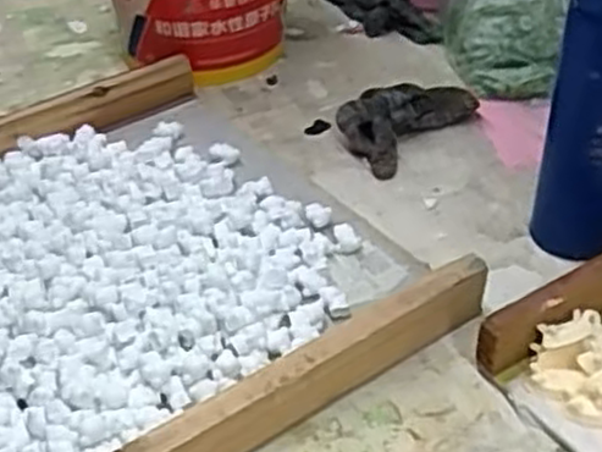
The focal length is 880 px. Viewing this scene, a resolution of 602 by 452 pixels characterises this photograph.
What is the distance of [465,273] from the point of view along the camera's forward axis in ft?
1.94

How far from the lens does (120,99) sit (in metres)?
0.81

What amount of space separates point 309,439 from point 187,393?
0.262 feet

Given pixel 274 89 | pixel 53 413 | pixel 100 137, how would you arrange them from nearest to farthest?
1. pixel 53 413
2. pixel 100 137
3. pixel 274 89

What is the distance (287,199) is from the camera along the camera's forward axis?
27.46 inches

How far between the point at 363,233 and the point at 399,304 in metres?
0.12

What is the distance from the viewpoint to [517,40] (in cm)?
84.6

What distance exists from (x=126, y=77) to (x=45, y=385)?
0.37 m

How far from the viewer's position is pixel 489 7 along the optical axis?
87.1cm

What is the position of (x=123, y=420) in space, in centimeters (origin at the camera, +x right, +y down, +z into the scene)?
(-10.5, 11.6, 52.3)

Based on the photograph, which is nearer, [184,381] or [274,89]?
[184,381]

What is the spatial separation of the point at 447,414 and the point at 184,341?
0.17 metres

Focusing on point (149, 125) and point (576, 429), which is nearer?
point (576, 429)

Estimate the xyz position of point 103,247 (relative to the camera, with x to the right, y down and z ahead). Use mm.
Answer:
(-144, 15, 633)

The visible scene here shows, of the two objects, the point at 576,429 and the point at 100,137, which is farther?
the point at 100,137

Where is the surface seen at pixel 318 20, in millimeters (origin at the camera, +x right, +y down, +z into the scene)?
(19, -233, 990)

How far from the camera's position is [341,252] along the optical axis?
662 mm

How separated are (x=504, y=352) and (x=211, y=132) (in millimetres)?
353

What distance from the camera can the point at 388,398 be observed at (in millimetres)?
568

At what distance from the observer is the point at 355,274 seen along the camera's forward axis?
64.9 cm

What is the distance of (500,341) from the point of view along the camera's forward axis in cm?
55.7

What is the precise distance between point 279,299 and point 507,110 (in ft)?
1.18

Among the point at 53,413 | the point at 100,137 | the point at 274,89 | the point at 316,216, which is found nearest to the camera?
the point at 53,413
